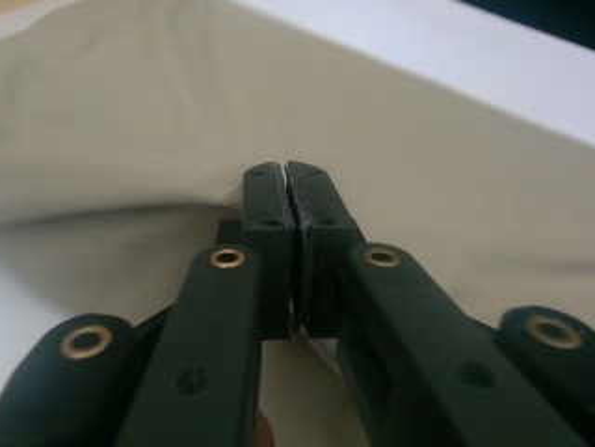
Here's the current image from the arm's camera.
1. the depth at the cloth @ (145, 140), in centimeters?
about 21.3 cm
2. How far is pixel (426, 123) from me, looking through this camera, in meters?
about 0.264 m
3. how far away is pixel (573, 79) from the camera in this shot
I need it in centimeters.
about 32.7 cm
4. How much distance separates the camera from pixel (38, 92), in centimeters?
about 22.2 cm
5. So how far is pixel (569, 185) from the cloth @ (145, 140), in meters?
about 0.244 m
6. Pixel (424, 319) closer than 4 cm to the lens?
no
